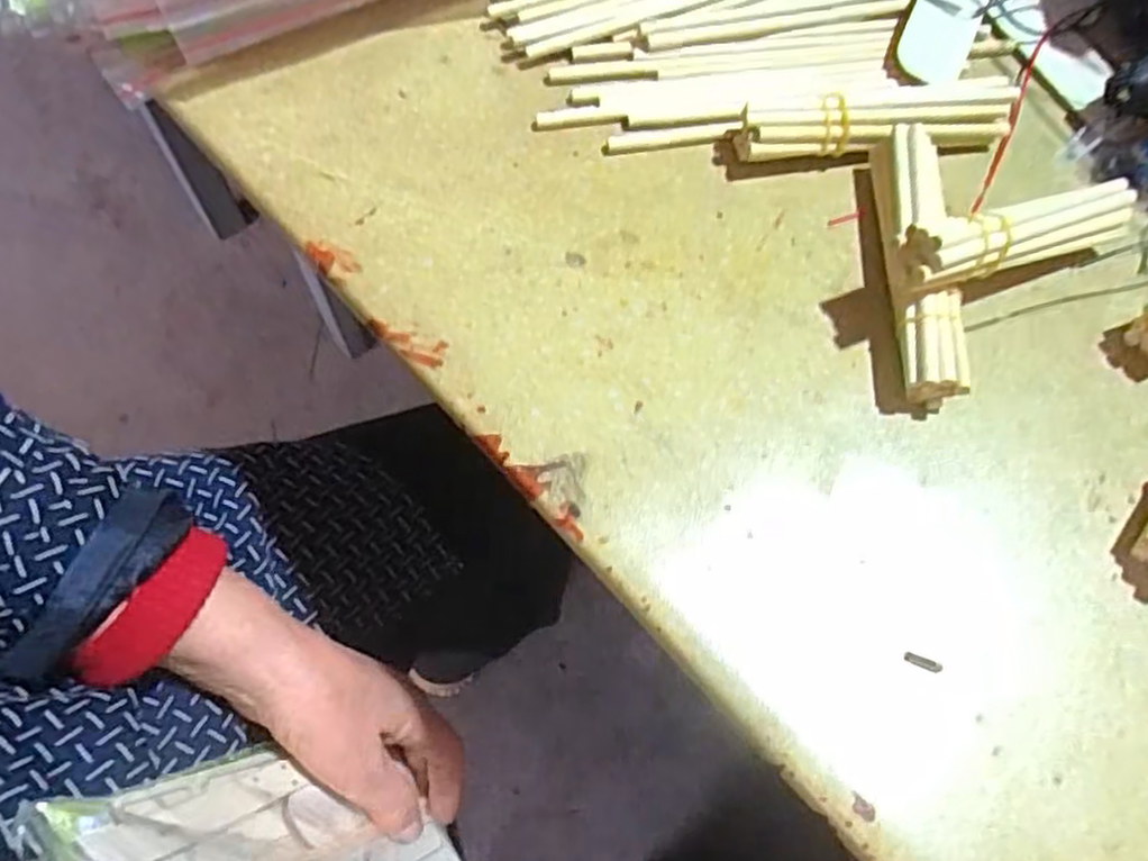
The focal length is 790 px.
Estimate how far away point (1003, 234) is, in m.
0.25
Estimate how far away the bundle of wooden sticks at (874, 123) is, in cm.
29.1
